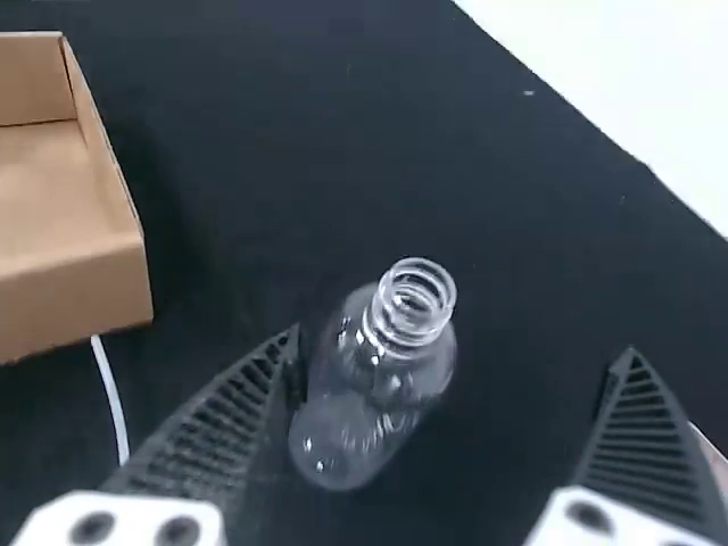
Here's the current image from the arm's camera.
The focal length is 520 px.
the point at column 226, row 300 depth from viewpoint: 23.3cm.
distance camera to the point at column 117, row 23: 34.4cm.
spatial distance the point at column 167, row 281 to the point at column 85, row 123: 8.6cm.
farther item, the point at column 704, row 180 vs the point at column 85, row 123: The point at column 704, row 180.
the point at column 167, row 281 z-depth: 23.3cm.
sensor-to-point at column 593, row 39 distance: 42.3cm.
